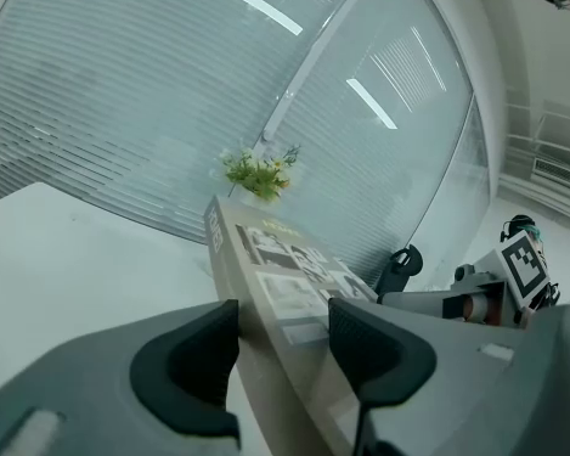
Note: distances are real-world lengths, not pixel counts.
### dist the point at (442,124) to the point at (288,46)? No need to be exact.
99 centimetres

### Quick one: depth of the point at (244,248)? No need to be exact.
12 centimetres

### What is the Euclidean distance between the point at (242,123) and the point at (124,114)? No need to be exact.
32 centimetres

